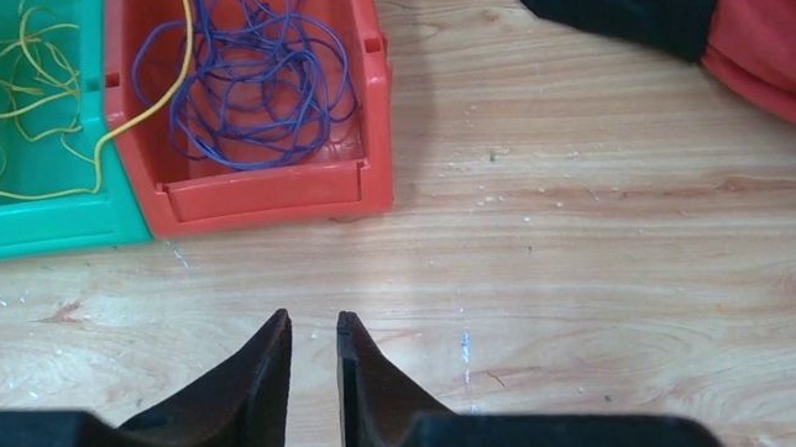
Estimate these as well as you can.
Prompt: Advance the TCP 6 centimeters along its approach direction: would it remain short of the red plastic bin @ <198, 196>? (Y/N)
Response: Y

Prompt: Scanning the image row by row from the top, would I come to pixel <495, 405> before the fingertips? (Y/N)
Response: N

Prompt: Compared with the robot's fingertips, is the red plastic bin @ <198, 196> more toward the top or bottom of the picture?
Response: top

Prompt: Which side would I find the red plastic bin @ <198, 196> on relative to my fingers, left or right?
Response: left

